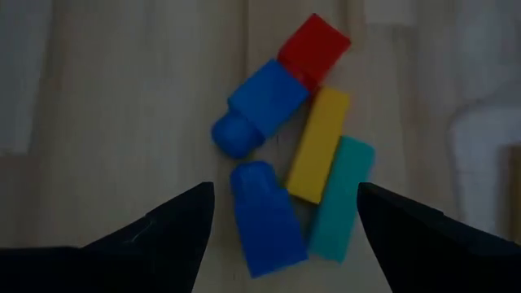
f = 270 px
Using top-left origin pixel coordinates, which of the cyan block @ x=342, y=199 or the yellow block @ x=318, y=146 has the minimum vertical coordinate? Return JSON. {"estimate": "the yellow block"}
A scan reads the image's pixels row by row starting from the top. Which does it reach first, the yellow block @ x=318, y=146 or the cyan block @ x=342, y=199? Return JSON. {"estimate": "the yellow block"}
